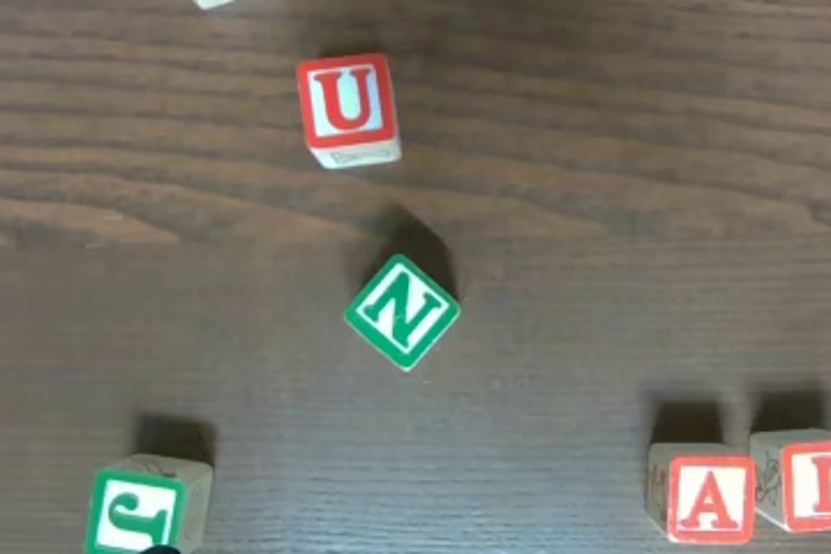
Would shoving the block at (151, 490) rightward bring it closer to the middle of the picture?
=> Yes
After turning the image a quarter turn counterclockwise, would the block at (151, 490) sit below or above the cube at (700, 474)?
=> Below
